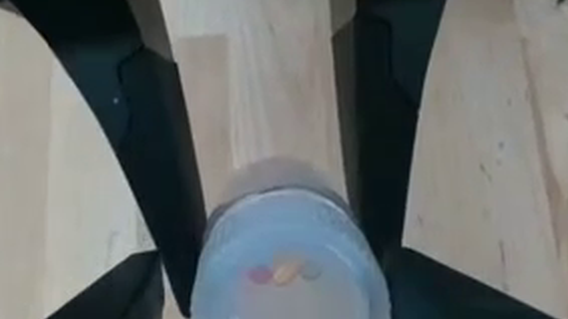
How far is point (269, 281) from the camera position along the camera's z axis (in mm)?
105

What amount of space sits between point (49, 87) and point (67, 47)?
23.8 cm

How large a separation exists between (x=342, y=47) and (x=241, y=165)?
19.1 cm

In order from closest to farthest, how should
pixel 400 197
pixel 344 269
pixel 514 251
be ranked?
pixel 344 269 < pixel 400 197 < pixel 514 251

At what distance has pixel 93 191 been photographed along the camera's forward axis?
0.32m

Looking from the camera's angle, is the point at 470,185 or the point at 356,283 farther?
the point at 470,185

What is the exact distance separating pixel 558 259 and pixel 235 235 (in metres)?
0.23

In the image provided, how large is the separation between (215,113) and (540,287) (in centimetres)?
16.6

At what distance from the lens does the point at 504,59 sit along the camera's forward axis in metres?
0.32

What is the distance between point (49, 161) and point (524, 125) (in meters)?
0.23

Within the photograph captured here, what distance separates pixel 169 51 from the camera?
5.33 inches

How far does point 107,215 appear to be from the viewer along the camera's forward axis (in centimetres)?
31.2

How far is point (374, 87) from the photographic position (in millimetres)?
118

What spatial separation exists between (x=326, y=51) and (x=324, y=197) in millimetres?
221

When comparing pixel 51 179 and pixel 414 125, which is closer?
pixel 414 125

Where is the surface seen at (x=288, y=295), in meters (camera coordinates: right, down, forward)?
(0.000, 0.022, 0.105)

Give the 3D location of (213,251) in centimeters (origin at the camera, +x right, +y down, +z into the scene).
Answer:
(-1.2, 1.5, 10.7)

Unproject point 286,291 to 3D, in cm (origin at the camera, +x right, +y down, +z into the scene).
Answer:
(0.0, 2.1, 10.5)

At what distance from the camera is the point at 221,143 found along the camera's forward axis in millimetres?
317

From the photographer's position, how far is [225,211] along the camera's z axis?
0.12 m

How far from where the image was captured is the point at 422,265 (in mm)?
100

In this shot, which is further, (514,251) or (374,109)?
(514,251)

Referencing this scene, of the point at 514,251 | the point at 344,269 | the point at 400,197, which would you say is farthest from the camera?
the point at 514,251
